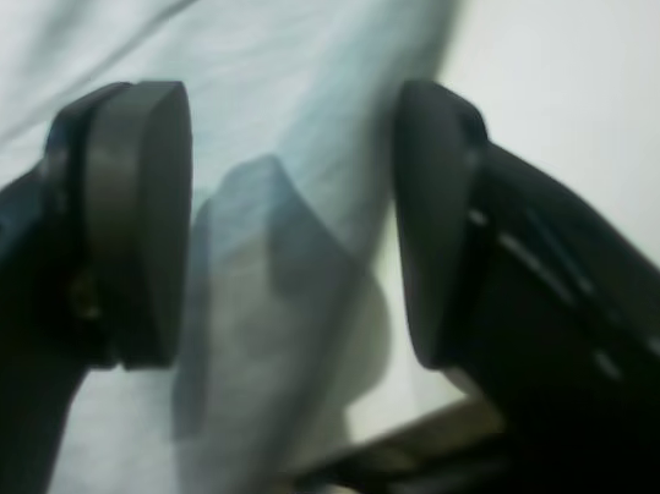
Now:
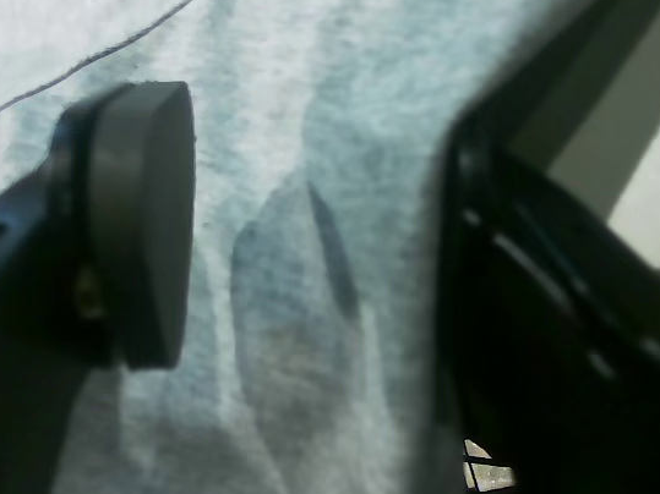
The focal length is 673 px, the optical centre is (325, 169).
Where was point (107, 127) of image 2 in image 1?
on the gripper
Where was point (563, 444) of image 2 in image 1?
on the gripper
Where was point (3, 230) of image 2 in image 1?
on the gripper
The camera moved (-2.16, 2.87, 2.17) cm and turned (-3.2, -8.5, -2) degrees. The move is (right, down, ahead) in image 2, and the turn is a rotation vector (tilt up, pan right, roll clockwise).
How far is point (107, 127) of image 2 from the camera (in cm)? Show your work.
In image 1: it moves with the camera, so can't triangulate
Estimated depth ≈ 8.7 cm
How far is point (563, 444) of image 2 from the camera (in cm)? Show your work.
In image 1: it moves with the camera, so can't triangulate
Estimated depth ≈ 7.3 cm
